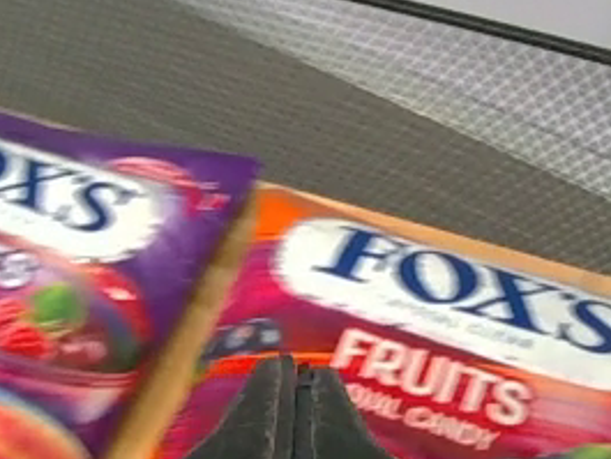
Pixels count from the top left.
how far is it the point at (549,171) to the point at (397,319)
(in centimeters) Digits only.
29.7
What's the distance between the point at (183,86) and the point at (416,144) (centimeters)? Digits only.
13.7
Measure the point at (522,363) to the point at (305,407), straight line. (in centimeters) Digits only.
9.6
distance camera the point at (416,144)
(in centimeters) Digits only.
49.4
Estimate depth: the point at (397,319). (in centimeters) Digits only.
21.0
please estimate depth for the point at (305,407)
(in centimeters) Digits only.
11.9
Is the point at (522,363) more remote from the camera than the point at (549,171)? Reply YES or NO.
NO
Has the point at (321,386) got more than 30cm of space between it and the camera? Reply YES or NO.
NO
